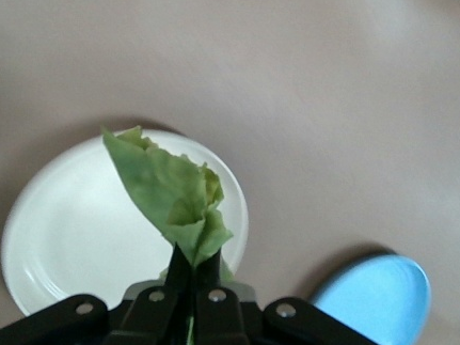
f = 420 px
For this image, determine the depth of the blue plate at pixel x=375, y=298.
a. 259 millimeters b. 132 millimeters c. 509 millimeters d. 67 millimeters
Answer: c.
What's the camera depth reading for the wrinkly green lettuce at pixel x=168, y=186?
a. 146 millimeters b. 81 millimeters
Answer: a.
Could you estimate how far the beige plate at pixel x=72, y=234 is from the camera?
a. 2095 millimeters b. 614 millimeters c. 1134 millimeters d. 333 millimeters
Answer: d.
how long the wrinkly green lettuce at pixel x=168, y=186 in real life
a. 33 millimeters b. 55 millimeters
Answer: b.
